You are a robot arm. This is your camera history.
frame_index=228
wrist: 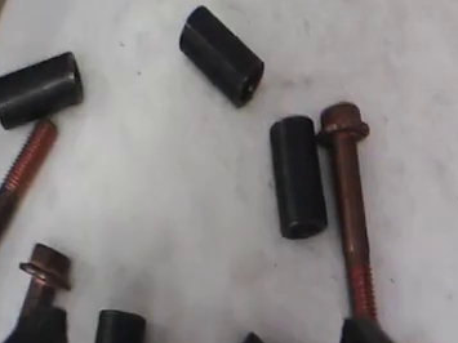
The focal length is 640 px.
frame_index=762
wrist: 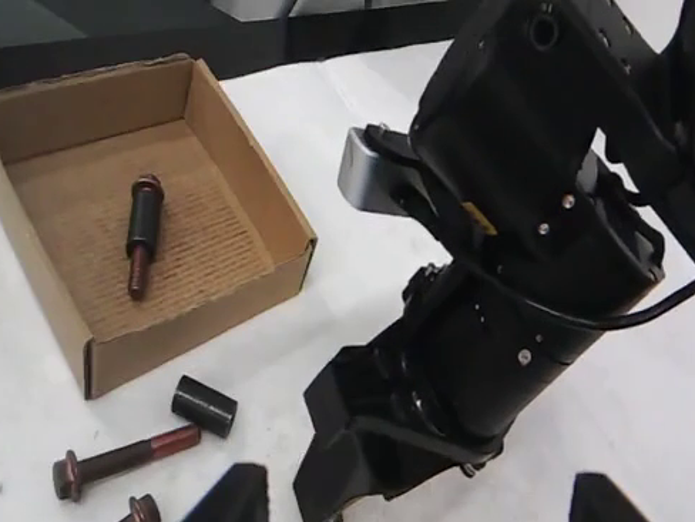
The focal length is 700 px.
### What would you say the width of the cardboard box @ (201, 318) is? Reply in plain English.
Something like 146 mm.

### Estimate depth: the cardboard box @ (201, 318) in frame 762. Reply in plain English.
Close to 357 mm.

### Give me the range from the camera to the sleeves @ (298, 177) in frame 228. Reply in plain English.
Depth: 200 mm.

